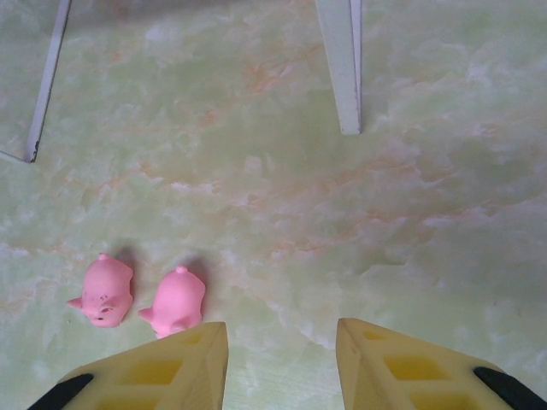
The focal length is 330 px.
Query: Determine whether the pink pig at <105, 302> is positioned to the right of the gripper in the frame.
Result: Nope
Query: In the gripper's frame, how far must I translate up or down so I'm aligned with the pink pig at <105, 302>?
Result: Down by 7.6 cm
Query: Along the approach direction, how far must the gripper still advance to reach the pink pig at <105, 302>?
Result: ~10.0 cm
